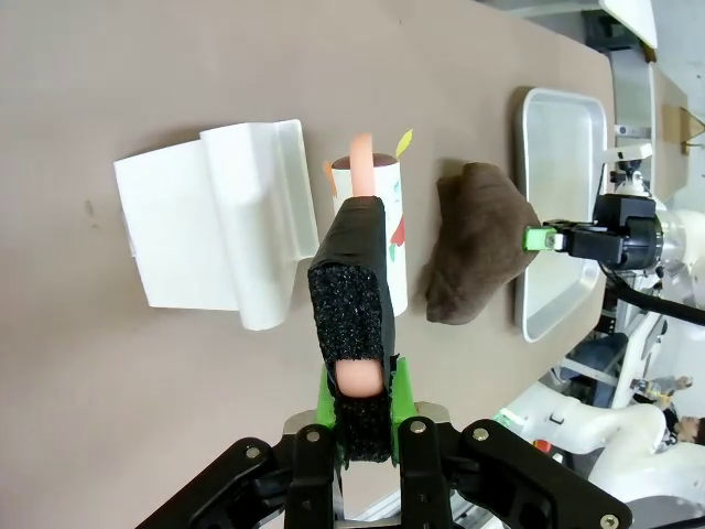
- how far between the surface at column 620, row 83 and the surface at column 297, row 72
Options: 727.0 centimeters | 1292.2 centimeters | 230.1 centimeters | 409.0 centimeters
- 409.0 centimeters
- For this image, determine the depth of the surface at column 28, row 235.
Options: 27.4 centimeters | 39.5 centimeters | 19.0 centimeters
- 19.0 centimeters
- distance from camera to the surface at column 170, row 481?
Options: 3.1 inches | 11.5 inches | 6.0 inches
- 11.5 inches
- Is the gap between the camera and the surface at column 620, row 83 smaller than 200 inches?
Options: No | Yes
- Yes
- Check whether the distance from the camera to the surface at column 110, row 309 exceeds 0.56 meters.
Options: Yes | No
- No
